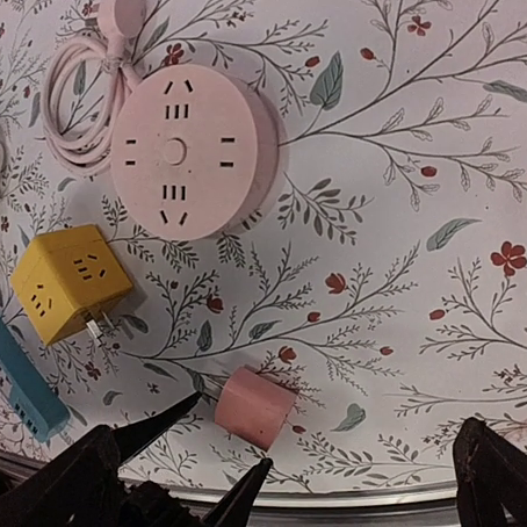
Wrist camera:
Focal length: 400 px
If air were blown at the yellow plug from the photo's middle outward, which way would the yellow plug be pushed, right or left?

Left.

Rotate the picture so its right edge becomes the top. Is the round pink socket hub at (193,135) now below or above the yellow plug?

Above.

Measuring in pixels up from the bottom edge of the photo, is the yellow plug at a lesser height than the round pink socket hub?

Yes.

